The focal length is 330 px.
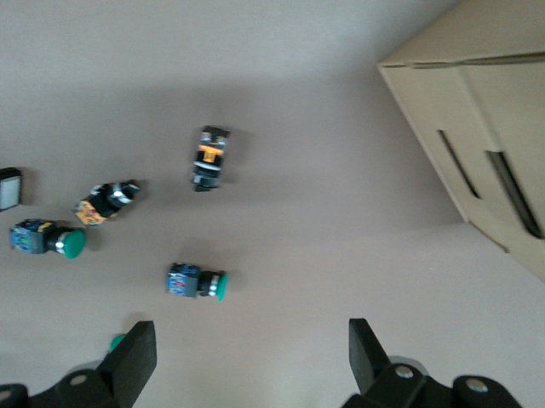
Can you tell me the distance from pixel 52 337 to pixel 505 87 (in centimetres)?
63.2

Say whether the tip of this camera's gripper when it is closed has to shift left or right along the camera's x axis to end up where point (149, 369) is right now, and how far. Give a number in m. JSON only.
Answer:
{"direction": "left", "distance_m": 0.043}

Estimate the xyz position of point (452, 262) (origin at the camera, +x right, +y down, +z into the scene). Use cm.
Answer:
(25.2, 8.1, 46.3)

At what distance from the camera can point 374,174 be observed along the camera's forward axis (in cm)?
41.3

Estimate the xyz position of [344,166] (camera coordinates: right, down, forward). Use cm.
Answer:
(8.7, -4.9, 40.9)

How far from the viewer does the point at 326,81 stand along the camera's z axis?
371mm

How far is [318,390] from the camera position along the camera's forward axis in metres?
0.56

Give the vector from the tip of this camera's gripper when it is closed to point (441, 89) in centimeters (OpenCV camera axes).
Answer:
(14.0, -15.0, 9.0)

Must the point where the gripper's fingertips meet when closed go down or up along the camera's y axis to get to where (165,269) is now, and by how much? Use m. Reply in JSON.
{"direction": "down", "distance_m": 0.030}

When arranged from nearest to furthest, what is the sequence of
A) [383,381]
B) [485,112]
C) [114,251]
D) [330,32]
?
1. [383,381]
2. [485,112]
3. [330,32]
4. [114,251]

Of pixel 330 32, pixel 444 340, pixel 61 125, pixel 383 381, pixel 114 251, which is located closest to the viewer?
pixel 383 381

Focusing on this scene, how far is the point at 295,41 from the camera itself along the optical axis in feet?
1.16

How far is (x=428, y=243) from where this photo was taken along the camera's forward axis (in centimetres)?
45.1

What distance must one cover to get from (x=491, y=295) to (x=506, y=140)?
0.37m

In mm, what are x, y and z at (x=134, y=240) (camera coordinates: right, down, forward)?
(-190, 47, 443)

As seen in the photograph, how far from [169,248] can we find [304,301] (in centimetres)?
20.7

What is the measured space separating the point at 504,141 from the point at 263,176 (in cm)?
25.6

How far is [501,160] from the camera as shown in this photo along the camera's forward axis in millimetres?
236

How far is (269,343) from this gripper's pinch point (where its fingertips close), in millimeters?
385

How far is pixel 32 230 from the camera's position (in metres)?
0.41

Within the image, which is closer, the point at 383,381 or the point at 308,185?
the point at 383,381

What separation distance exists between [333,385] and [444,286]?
0.816 feet

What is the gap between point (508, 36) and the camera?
6.97 inches

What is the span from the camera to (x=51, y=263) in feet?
1.50

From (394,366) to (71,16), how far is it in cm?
42.7

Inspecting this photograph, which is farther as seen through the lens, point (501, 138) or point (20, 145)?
point (20, 145)

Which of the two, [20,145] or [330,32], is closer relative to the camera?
[330,32]
